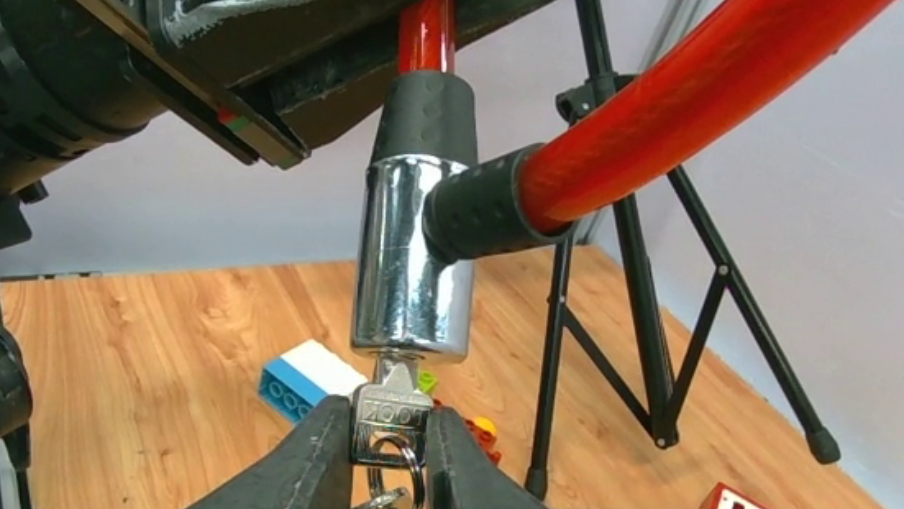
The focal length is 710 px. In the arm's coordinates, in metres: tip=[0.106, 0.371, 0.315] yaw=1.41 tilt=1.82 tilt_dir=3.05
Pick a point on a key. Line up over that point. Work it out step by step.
Key: at (391, 408)
Spot straight below the gripper: (388, 414)
Offset right in the image ≈ -0.001 m
Offset up in the image ≈ -0.011 m
Image right, in the arm's axes = (cos(yaw), sin(yaw)) = (cos(1.41), sin(1.41)) = (0.160, 0.987)
Image up, in the arm's axes = (-sin(yaw), cos(yaw)) = (-0.987, 0.160)
Move = offset right × image right + offset up × image up = -0.001 × (0.160, 0.987) + (-0.011) × (-0.987, 0.160) = (0.011, -0.003) m
New position = tip + move = (0.106, 0.371) + (0.011, -0.003) = (0.117, 0.368) m
Distance to move = √(0.011² + (-0.003)²) = 0.011 m
Already lined up (within 0.02 m)? 0.011 < 0.02, so yes
